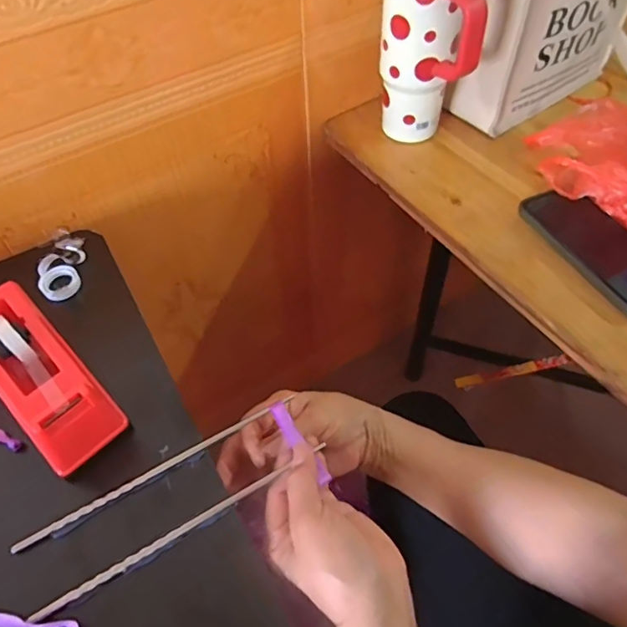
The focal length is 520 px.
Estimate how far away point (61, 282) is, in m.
0.502
